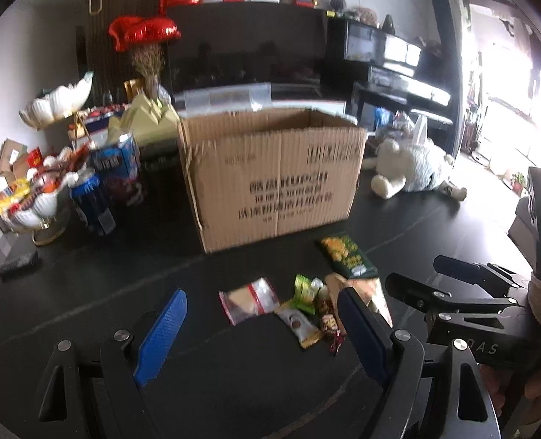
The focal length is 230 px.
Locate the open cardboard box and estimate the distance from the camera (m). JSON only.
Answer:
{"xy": [272, 175], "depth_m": 0.251}

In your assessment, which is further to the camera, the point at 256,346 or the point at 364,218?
the point at 364,218

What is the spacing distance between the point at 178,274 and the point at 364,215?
0.312 meters

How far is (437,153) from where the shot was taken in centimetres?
42.3

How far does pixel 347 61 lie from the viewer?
50.89 inches

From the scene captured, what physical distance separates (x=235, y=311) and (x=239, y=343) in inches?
1.40

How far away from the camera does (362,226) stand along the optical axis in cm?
34.6

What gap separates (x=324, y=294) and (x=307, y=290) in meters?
0.021

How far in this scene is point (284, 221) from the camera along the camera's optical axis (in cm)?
30.4

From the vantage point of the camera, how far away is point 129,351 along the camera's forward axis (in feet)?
0.199

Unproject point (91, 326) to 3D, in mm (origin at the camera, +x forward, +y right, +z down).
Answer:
(189, -223, 132)

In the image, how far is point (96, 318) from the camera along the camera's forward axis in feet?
0.655

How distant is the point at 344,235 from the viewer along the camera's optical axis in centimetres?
32.0

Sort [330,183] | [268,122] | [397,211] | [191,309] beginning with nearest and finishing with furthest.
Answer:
1. [191,309]
2. [330,183]
3. [268,122]
4. [397,211]

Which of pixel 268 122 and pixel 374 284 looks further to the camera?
pixel 268 122

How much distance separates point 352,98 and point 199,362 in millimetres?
1762

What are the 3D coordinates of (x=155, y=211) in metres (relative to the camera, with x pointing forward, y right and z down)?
(0.364, -0.205, -0.016)

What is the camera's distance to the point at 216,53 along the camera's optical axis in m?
1.222
